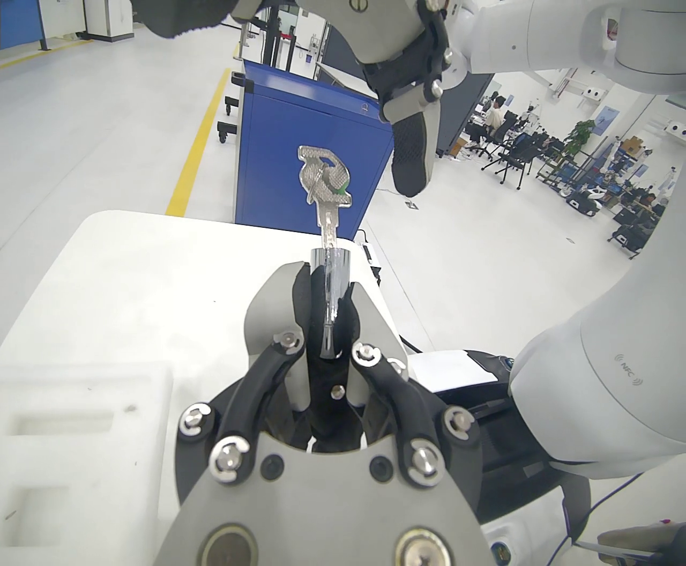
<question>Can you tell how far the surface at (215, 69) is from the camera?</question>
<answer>4097 mm</answer>
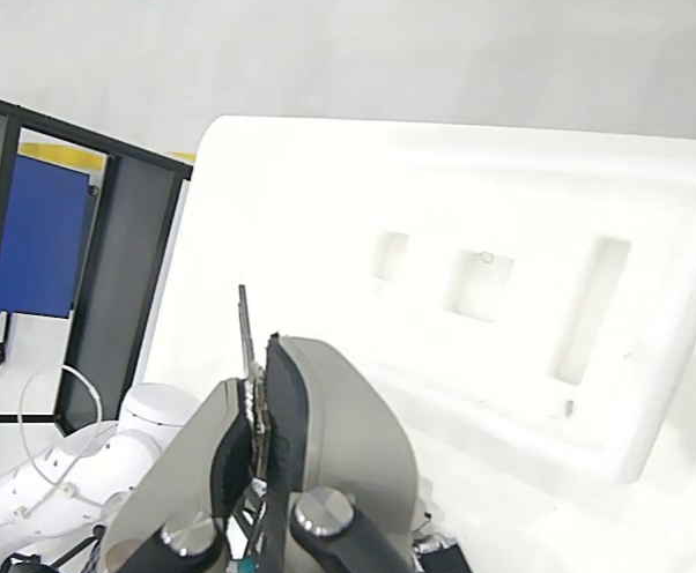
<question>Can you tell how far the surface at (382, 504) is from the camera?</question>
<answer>97 mm</answer>
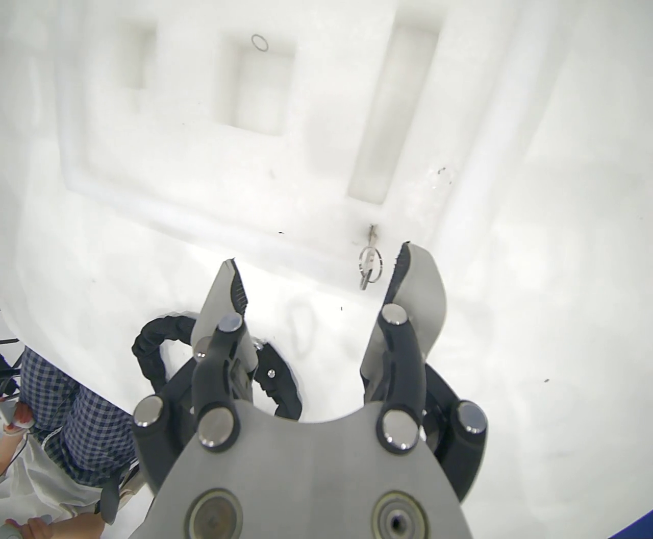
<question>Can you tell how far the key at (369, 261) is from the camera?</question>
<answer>158 mm</answer>
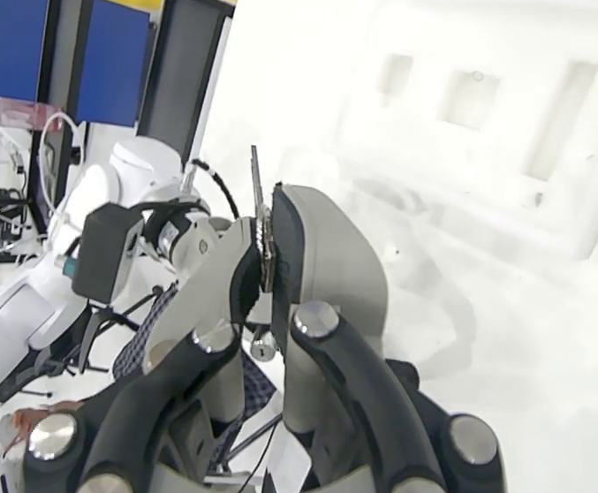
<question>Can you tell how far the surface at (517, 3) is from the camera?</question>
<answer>359 mm</answer>
